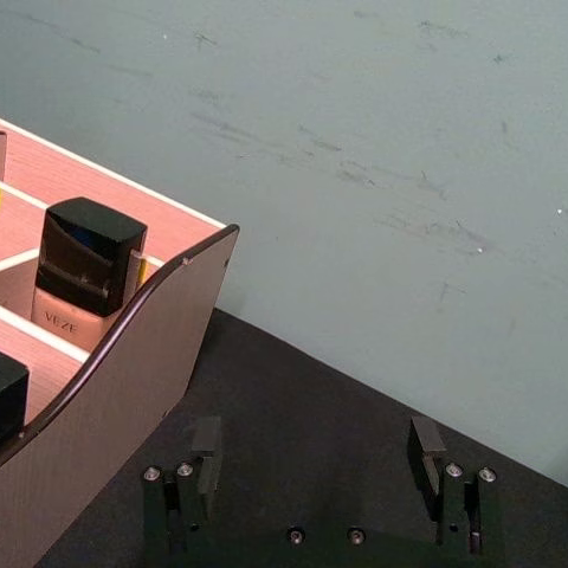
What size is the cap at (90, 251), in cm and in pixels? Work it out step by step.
Real span ≈ 4.7 cm
Endpoints: (80, 306), (99, 204)
Span in pixels = sqrt((99 - 80)^2 + (306 - 204)^2) = 104 px
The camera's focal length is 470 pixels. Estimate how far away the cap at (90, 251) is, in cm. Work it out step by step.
Distance = focal length * real span / span in pixels = 470 * 4.7 / 104 = 21.2 cm
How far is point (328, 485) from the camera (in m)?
0.310
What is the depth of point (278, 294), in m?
0.446
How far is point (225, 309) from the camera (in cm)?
46.9
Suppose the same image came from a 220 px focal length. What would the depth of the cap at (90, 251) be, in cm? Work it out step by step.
Distance = focal length * real span / span in pixels = 220 * 4.7 / 104 = 9.9 cm
